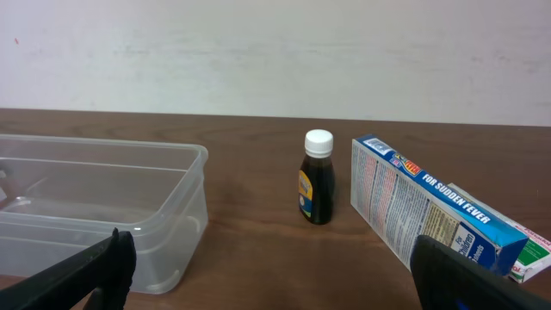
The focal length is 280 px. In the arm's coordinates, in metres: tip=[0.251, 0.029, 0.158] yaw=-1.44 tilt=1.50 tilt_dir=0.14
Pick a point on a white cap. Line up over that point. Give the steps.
White cap: pixel (318, 144)
Where the gripper would land: below the picture
Offset right in the picture ~ 0.043 m
Offset up in the picture ~ 0.193 m
Picture right, in the arm's axes = (cos(yaw), sin(yaw)) = (cos(-1.44), sin(-1.44)) = (0.130, -0.991)
Picture up, in the arm's axes = (-sin(yaw), cos(yaw)) = (0.991, 0.130)
Move = offset right * picture right + offset up * picture up = 0.043 * (0.130, -0.991) + 0.193 * (0.991, 0.130) = (0.197, -0.018) m
New position = tip + move = (0.251, 0.029) + (0.197, -0.018) = (0.448, 0.011) m
Length of the move = sqrt(0.197**2 + (-0.018)**2) = 0.198 m
Already lined up (within 0.02 m)? 0.198 >= 0.02, so no
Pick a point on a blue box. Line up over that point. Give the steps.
Blue box: pixel (423, 211)
Where the gripper would land: below the picture
Offset right in the picture ~ 0.120 m
Offset up in the picture ~ 0.118 m
Picture right, in the arm's axes = (cos(yaw), sin(yaw)) = (cos(-1.44), sin(-1.44)) = (0.130, -0.991)
Picture up, in the arm's axes = (-sin(yaw), cos(yaw)) = (0.991, 0.130)
Move = offset right * picture right + offset up * picture up = 0.120 * (0.130, -0.991) + 0.118 * (0.991, 0.130) = (0.133, -0.104) m
New position = tip + move = (0.251, 0.029) + (0.133, -0.104) = (0.384, -0.075) m
Length of the move = sqrt(0.133**2 + (-0.104)**2) = 0.169 m
Already lined up (within 0.02 m)? 0.169 >= 0.02, so no
